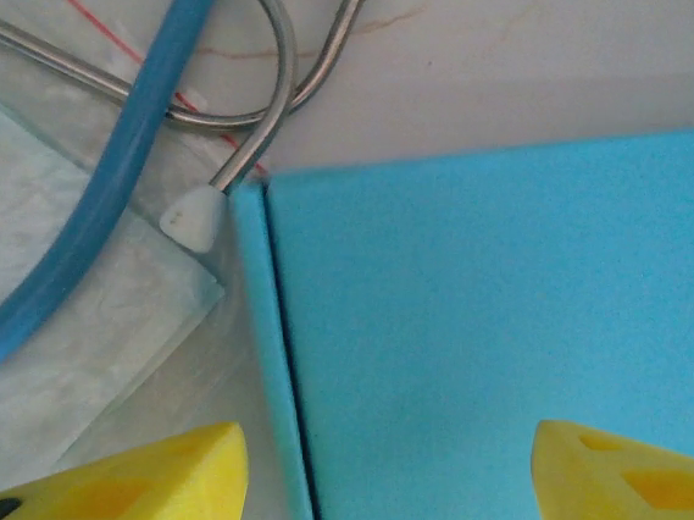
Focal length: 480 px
What's the move from fingertips to the stethoscope seen at <273, 117>, per gripper axis (metres)? A rough figure will do. Return JSON. Use signs: + is right and down and forward. Answer: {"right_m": -0.03, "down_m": -0.05, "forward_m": 0.05}
